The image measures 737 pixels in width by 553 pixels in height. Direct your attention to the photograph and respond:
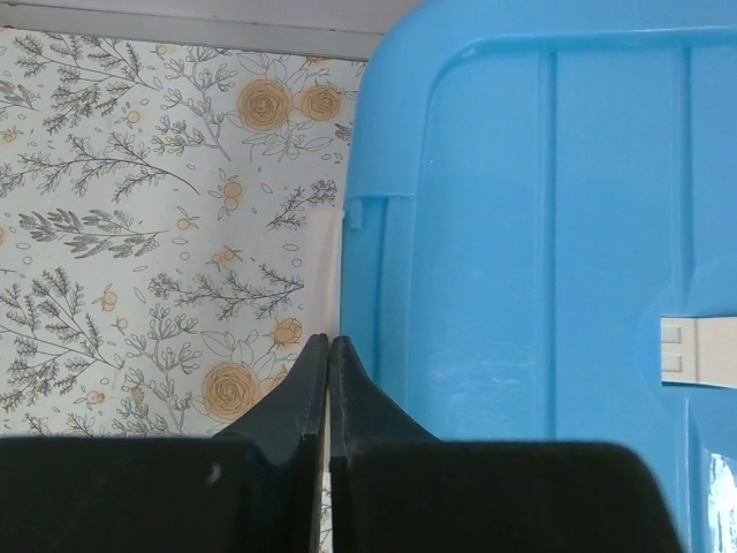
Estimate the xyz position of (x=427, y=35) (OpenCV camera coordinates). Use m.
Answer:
(0.019, -0.079, 0.164)

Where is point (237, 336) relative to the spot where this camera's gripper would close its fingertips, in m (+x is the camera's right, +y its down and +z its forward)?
(-0.078, 0.021, 0.185)

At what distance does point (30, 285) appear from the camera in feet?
1.107

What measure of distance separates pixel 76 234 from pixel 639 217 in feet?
1.132

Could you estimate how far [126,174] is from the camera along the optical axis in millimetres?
345

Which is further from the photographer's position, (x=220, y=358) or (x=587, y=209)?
(x=220, y=358)

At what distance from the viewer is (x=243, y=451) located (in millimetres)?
33

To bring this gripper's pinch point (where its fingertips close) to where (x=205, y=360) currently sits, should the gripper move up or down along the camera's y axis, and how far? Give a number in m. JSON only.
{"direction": "down", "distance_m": 0.037}

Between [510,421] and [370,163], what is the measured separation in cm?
9.3

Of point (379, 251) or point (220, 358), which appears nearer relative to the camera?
point (379, 251)

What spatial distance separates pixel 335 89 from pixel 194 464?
35.1 cm

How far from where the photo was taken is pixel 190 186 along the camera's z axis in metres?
0.344

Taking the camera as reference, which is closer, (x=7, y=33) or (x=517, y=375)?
(x=517, y=375)

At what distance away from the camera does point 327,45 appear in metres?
0.353

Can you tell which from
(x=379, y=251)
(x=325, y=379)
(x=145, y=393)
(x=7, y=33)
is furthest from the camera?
(x=7, y=33)

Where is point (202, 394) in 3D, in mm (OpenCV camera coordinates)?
(-114, 81, 330)

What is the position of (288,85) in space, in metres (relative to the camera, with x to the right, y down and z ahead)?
(-0.058, -0.136, 0.352)

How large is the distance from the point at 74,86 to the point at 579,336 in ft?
1.240

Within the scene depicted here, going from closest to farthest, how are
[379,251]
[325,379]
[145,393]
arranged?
[325,379]
[379,251]
[145,393]

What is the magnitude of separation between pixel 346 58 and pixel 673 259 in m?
0.266

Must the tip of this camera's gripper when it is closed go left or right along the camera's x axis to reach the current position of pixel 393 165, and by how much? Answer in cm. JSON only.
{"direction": "right", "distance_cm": 1.9}

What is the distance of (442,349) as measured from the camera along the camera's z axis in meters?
0.159

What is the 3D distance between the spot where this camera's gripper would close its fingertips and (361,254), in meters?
0.030

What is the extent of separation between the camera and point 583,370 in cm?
16.1

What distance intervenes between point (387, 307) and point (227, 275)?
211mm

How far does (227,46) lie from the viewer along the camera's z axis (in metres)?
0.354

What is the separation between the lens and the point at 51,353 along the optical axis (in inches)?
13.10
